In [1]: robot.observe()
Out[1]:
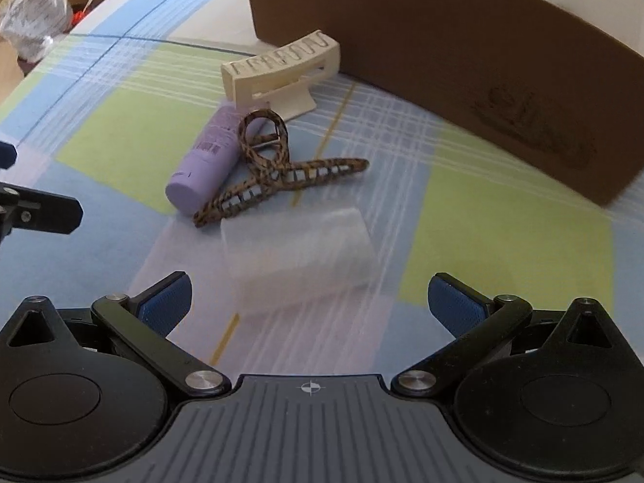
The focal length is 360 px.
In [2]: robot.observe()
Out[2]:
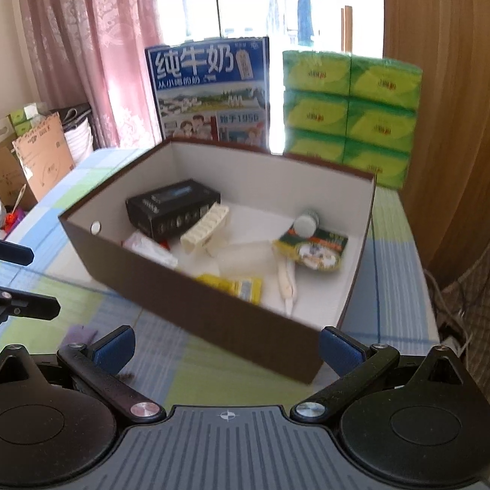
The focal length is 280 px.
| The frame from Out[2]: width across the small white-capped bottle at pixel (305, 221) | 3.3 centimetres |
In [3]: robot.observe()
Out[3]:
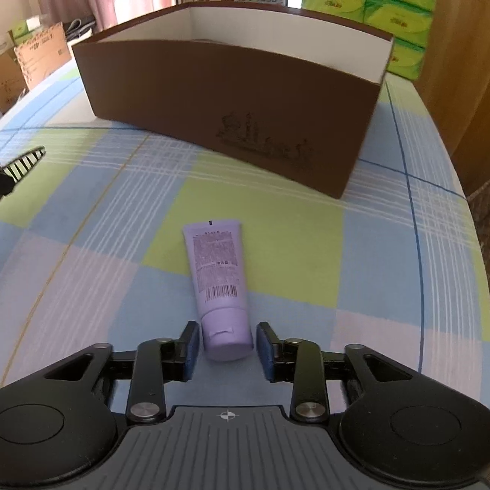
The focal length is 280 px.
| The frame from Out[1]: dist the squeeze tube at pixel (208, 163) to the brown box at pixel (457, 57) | 17.4 centimetres |
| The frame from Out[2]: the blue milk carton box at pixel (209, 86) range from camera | 46.4 centimetres |
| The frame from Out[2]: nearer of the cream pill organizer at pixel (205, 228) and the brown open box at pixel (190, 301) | the brown open box |
